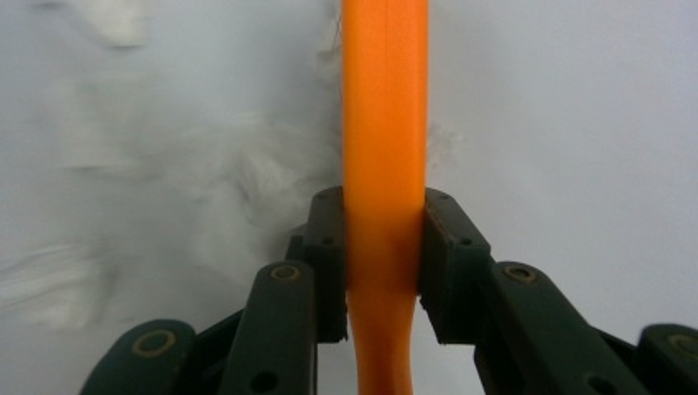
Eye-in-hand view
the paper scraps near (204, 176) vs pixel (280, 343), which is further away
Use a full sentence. Of the pair the paper scraps near (204, 176) and pixel (280, 343), the one farther out is the paper scraps near (204, 176).
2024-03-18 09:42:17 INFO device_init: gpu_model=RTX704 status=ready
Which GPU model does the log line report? RTX704
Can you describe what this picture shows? A dark two-jawed gripper grasps a long orange handle-like object above a pale surface with blurry whitish scraps on the left.
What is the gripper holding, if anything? It is holding a long, smooth orange bar that looks like a handle.
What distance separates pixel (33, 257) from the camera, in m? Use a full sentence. Relative to the camera, pixel (33, 257) sits at a depth of 0.148 m.
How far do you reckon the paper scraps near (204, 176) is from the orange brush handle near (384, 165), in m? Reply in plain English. Straight-line distance, the paper scraps near (204, 176) to the orange brush handle near (384, 165): 0.097 m.
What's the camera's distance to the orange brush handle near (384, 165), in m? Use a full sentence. By my estimate, the orange brush handle near (384, 165) is 0.089 m from the camera.
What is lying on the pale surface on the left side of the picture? Several blurry, crumpled whitish scraps are lying there.
